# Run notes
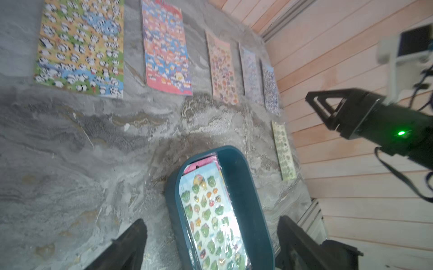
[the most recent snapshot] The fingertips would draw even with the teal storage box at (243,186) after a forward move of 0.168 meters.
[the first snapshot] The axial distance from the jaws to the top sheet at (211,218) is 0.116 meters.
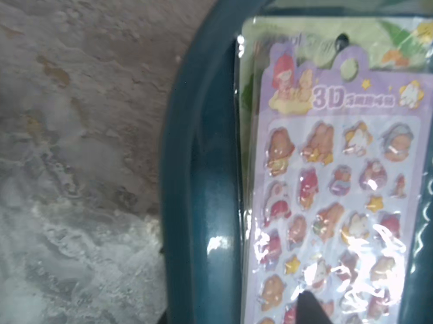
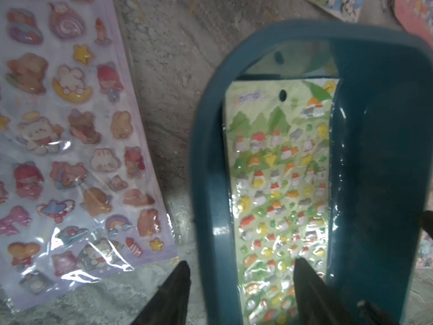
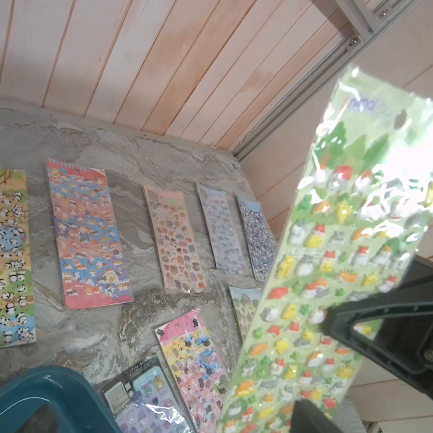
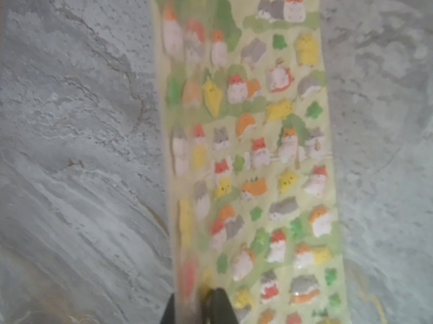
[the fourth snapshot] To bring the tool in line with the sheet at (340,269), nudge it right.
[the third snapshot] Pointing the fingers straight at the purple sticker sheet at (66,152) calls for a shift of 0.100 meters left and 0.044 meters up.
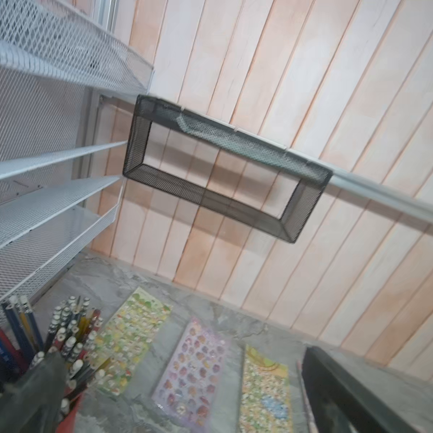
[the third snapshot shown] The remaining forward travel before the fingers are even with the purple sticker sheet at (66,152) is 0.036 meters.
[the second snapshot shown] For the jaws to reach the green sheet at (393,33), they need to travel 0.055 meters right, 0.072 meters up and 0.051 meters forward.
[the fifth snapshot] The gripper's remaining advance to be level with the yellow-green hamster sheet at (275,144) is 0.044 meters.
